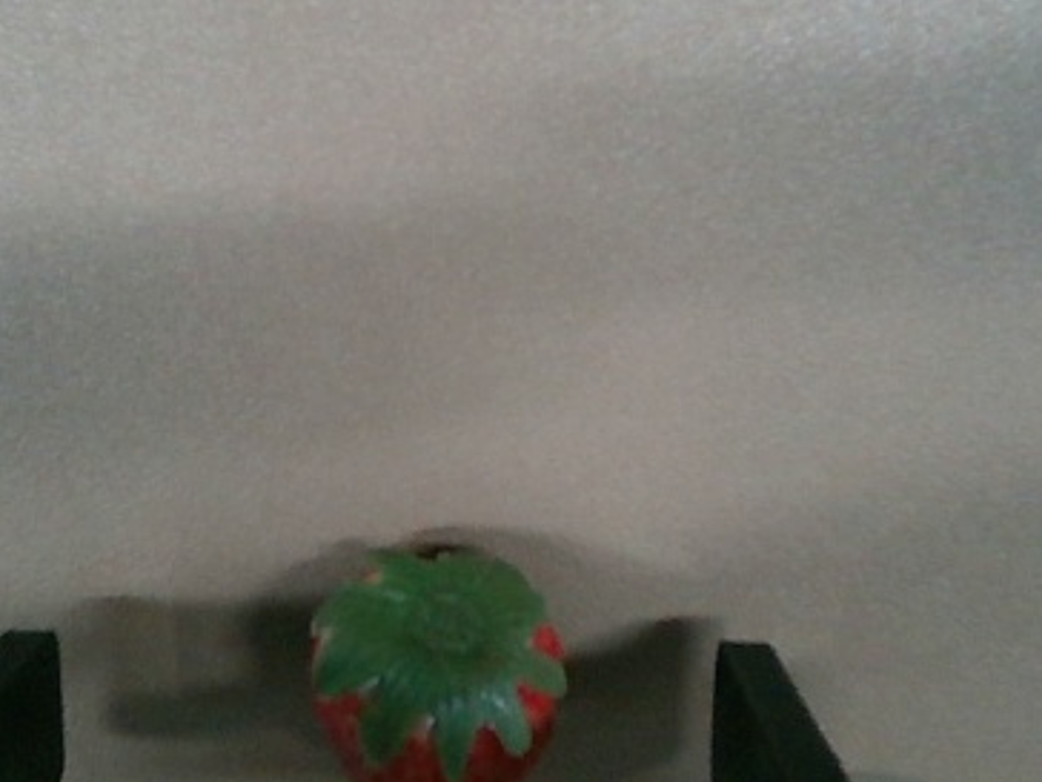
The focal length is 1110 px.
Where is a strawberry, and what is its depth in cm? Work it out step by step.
Position in the image: (439, 651)
Edges: (313, 683), (565, 683)
Apparent span = 565 - 313 = 252 px
True span ~ 3.1 cm
Distance from the camera = focal length * true span / apparent span = 1110 * 3.1 / 252 = 13.7 cm
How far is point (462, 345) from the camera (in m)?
0.146
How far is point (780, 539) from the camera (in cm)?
15.1
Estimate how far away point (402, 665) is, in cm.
13.4
